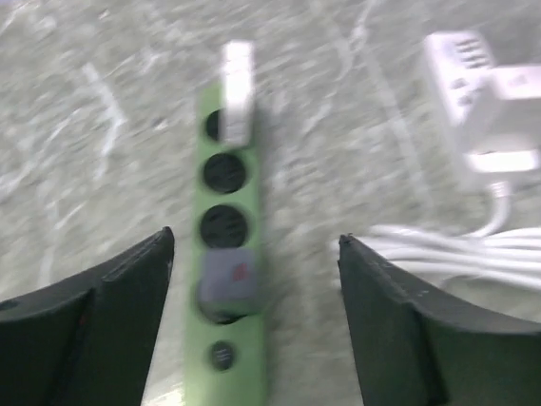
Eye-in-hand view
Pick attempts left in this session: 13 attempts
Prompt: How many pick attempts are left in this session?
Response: There are 13 attempts left.

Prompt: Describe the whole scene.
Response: A long green strip with round black openings lies on a grey surface, with a white piece and a grey block set on it. To the right are a white device and a bundle of white cable. Two dark gripper fingers reach in from the bottom of the view.

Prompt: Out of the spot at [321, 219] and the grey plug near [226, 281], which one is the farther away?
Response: The farther one is the spot at [321, 219].

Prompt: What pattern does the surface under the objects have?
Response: It is grey with pale, marble-like veins and blotches.

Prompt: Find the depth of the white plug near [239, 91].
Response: It's roughly 0.232 m from the lens.

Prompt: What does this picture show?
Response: It shows a gripper's dark fingers on either side of a green strip with black round openings, near a white device and white cable on a grey surface.

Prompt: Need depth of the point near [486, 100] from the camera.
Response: About 0.239 m from the camera.

